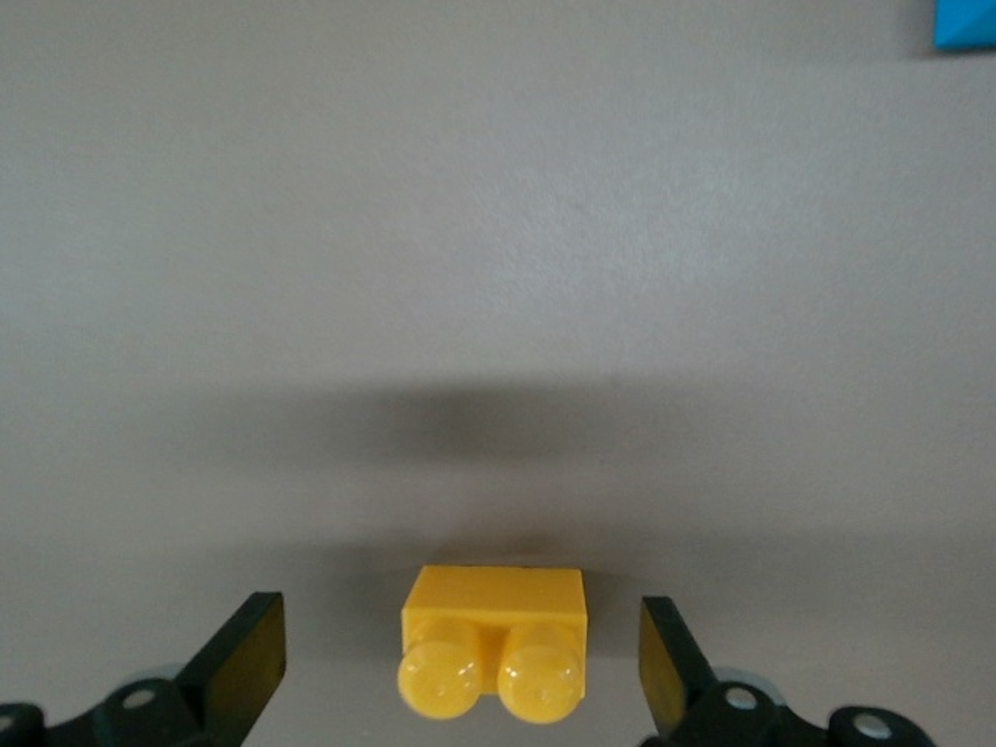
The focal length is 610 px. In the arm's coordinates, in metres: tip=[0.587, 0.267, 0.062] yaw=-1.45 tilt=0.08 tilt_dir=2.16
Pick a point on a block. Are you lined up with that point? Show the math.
Block: pixel (486, 629)
Going straight down, the gripper lands at: (489, 518)
Offset right in the picture ≈ 0.002 m
Offset up in the picture ≈ -0.025 m
Picture right, in the arm's axes = (cos(yaw), sin(yaw)) = (cos(-1.45), sin(-1.45)) = (0.121, -0.993)
Picture up, in the arm's axes = (-sin(yaw), cos(yaw)) = (0.993, 0.121)
Move = offset right × picture right + offset up × picture up = 0.002 × (0.121, -0.993) + (-0.025) × (0.993, 0.121) = (-0.025, -0.005) m
Target = tip + move = (0.587, 0.267) + (-0.025, -0.005) = (0.562, 0.262) m
Distance to move = √((-0.025)² + (-0.005)²) = 0.025 m
Lined up (within 0.02 m)? 0.025 ≥ 0.02, so no
